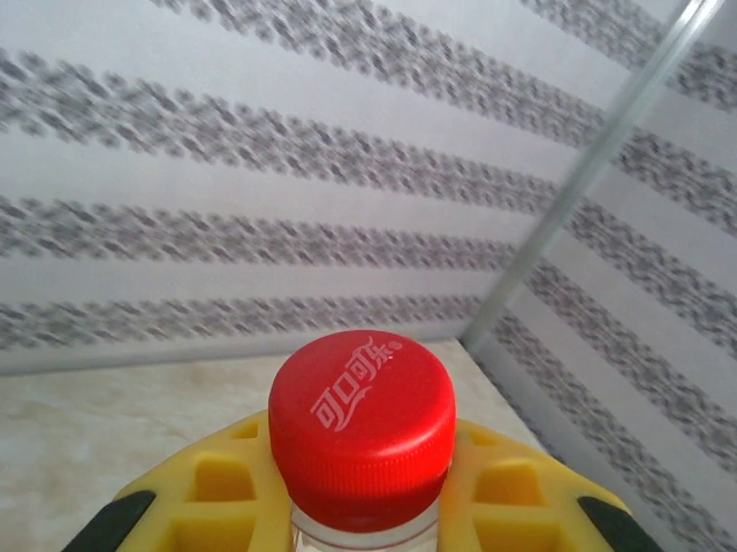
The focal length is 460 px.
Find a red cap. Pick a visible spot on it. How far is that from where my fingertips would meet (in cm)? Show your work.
Where the fingertips would meet: at (364, 444), depth ≈ 9.4 cm
Red cap: at (362, 401), depth ≈ 7.0 cm
Forward = object depth − fingertip depth = 7.0 − 9.4 = -2.4 cm
Right of the fingertips ≈ -0.1 cm
Down from the fingertips ≈ -1.5 cm
Distance = √(forward² + right² + down²) = √((-2.4)² + (-0.1)² + (-1.5)²) = 2.8 cm
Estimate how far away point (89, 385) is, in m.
0.559
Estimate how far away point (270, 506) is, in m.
0.061
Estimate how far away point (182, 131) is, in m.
0.456
